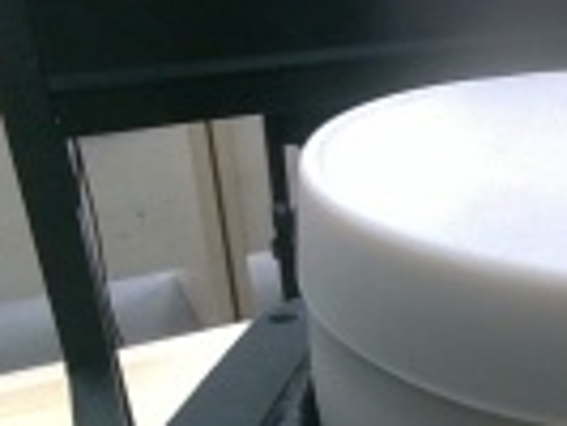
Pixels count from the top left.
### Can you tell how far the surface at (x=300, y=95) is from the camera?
14.2in

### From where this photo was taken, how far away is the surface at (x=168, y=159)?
69.0in

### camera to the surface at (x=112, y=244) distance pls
69.4in

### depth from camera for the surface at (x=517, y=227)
2.4in

